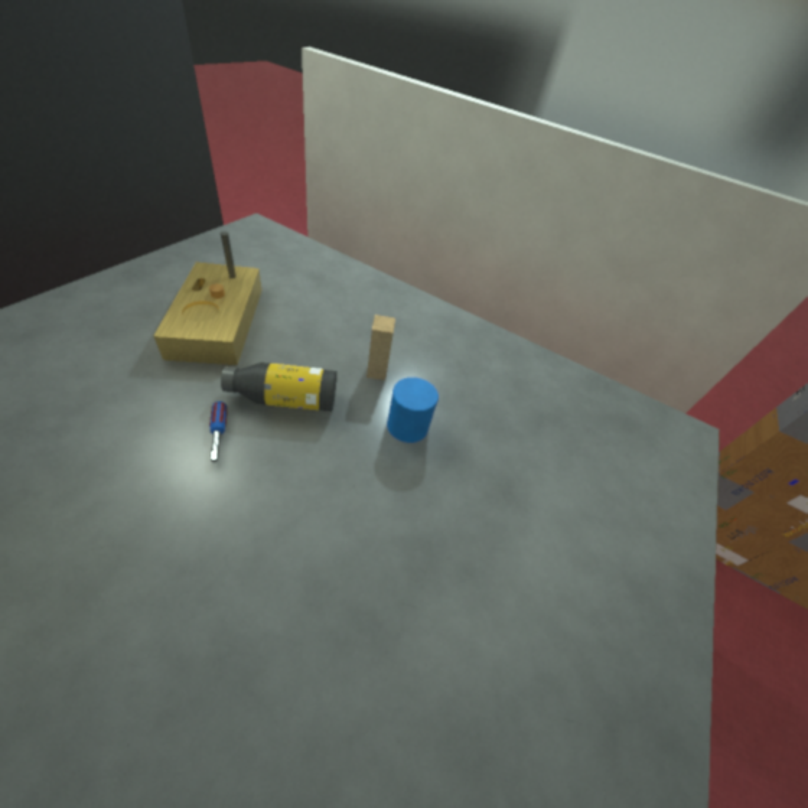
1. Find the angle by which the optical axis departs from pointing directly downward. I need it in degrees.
around 43°
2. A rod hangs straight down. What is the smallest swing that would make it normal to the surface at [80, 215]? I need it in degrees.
around 90°
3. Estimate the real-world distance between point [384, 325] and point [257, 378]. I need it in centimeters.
around 16.3 centimeters
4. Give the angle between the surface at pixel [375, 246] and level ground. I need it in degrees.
around 90°
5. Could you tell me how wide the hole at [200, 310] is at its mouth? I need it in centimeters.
around 4.6 centimeters
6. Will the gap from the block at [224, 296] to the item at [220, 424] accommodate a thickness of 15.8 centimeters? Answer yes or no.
no
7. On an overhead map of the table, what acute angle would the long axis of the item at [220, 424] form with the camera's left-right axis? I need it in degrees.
around 77°
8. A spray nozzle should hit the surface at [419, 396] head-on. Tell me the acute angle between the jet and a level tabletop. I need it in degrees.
around 90°
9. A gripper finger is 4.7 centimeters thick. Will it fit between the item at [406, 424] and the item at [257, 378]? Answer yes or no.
yes
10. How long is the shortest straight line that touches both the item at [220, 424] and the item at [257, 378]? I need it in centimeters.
around 1.1 centimeters
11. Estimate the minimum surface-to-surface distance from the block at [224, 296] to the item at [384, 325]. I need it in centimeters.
around 16.9 centimeters
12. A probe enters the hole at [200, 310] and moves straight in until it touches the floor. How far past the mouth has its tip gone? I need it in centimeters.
around 0.5 centimeters
